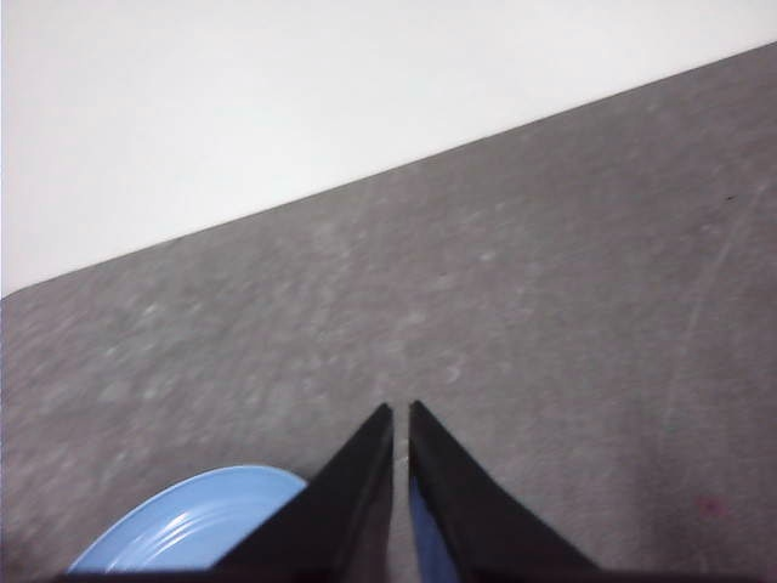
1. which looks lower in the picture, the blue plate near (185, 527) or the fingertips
The blue plate near (185, 527)
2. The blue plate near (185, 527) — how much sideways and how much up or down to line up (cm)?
Left: 13.2 cm, then down: 18.8 cm
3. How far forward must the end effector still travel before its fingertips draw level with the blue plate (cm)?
About 16.0 cm
